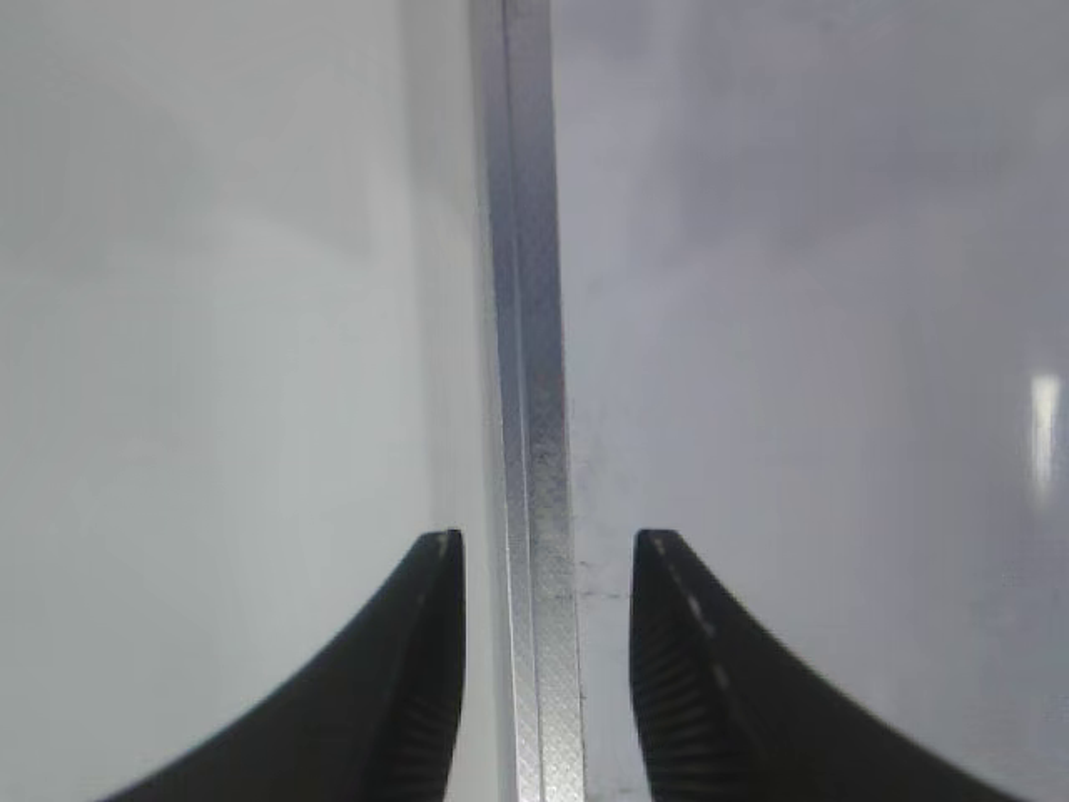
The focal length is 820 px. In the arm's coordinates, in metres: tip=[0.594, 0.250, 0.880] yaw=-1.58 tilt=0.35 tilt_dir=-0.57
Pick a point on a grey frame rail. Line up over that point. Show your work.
Grey frame rail: at (531, 418)
Spot straight below the gripper: (483, 497)
Offset right in the image ≈ 0.012 m
Offset up in the image ≈ 0.019 m
Image right, in the arm's axes = (cos(yaw), sin(yaw)) = (cos(-1.58), sin(-1.58)) = (-0.009, -1.000)
Image up, in the arm's axes = (-sin(yaw), cos(yaw)) = (1.000, -0.009)
Move = offset right · image right + offset up · image up = 0.012 · (-0.009, -1.000) + 0.019 · (1.000, -0.009) = (0.019, -0.012) m
Target = tip + move = (0.594, 0.250) + (0.019, -0.012) = (0.613, 0.238) m
Length of the move = √(0.019² + (-0.012)²) = 0.022 m
Lined up already (within 0.02 m)? 0.022 ≥ 0.02, so no
